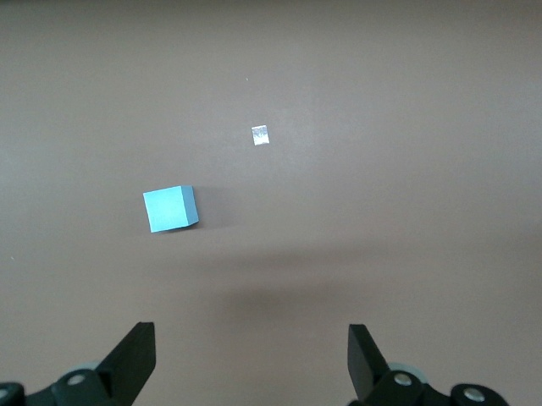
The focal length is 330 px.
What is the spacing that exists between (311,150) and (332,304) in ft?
0.87

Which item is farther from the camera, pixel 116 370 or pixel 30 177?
pixel 30 177

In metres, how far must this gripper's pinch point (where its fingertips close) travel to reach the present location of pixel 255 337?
0.44

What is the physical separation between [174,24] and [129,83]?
121mm

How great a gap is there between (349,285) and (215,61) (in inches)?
17.15

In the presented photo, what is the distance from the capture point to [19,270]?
57.1 centimetres

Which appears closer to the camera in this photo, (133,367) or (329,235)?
(133,367)

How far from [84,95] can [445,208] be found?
0.63 m

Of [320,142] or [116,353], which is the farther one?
[320,142]

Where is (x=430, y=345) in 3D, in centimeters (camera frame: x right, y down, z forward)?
(27.1, 24.0, 56.1)

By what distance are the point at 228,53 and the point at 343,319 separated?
19.11 inches

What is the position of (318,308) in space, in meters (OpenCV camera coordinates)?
(0.076, 0.174, 0.562)

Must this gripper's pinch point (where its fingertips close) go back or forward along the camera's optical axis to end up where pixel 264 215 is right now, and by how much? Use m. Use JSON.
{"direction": "forward", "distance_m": 0.389}

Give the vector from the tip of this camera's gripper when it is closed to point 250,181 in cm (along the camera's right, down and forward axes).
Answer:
(-2.9, -10.4, 38.6)

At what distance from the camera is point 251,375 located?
0.57 meters

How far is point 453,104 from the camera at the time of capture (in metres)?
0.53

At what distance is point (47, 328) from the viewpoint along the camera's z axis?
57.8 cm

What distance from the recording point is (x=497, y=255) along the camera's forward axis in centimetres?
54.7

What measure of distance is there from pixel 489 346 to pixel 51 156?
0.82m

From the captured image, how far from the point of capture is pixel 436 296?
0.56m

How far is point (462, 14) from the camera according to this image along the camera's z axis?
1.709ft

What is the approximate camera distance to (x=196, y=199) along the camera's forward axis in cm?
55.5

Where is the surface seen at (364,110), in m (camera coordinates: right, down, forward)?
(0.149, -0.158, 0.536)

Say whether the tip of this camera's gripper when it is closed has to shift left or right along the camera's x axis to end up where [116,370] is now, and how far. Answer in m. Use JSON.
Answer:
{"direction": "left", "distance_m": 0.045}

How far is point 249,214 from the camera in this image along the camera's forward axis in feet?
1.82
